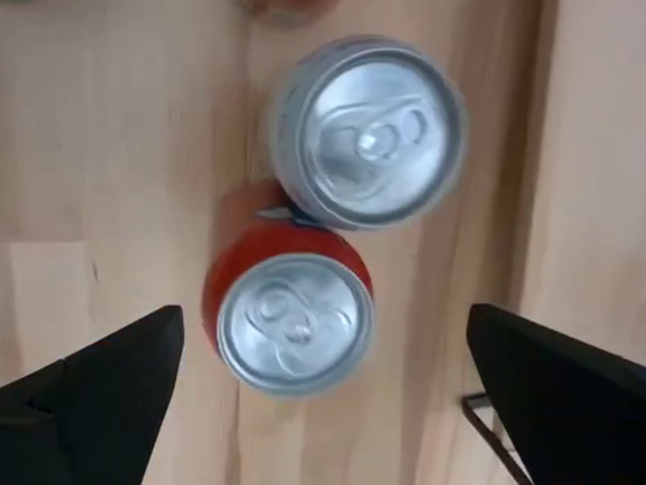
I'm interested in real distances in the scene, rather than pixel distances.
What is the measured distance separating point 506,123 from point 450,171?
0.467 ft

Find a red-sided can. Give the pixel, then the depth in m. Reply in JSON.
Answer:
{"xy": [292, 313], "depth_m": 0.147}

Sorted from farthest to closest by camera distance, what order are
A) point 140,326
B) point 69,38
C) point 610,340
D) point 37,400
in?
1. point 610,340
2. point 69,38
3. point 140,326
4. point 37,400

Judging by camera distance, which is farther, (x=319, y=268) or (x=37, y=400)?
(x=319, y=268)

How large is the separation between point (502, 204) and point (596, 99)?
7.7cm

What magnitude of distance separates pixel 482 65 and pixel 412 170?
0.145 m

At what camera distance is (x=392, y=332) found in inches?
11.43

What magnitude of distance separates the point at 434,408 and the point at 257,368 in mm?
209

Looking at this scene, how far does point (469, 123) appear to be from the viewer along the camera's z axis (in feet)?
0.851

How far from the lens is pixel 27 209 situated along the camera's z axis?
222 millimetres

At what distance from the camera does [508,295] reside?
0.300 metres

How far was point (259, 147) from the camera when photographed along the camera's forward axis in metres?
0.240

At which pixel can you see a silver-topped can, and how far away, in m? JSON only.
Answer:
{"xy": [365, 131], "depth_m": 0.136}

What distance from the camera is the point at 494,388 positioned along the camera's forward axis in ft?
0.323

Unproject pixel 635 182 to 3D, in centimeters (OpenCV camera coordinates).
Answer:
(16.3, -3.1, 24.0)

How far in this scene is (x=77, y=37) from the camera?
20.5 centimetres

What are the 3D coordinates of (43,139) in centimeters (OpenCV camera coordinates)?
(-14.4, -5.3, 21.5)

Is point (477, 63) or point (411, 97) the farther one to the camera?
point (477, 63)

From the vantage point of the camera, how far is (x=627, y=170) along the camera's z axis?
23.7 centimetres
